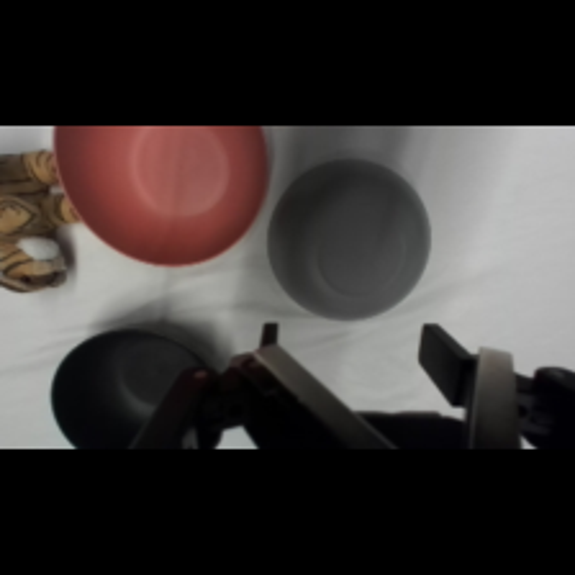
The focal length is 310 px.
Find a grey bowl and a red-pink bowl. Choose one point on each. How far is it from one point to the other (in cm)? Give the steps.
Grey bowl: at (350, 240), depth ~ 27.6 cm
Red-pink bowl: at (157, 193), depth ~ 31.3 cm
Offset in the image plane ~ 19.4 cm
Depth offset = 31.3 - 27.6 = 3.7 cm
Distance = sqrt(offset in the image plane**2 + depth offset**2) = sqrt(19.4**2 + 3.7**2) = 19.7 cm
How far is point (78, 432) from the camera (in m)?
0.340
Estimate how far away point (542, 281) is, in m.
0.371
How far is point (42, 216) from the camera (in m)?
0.292
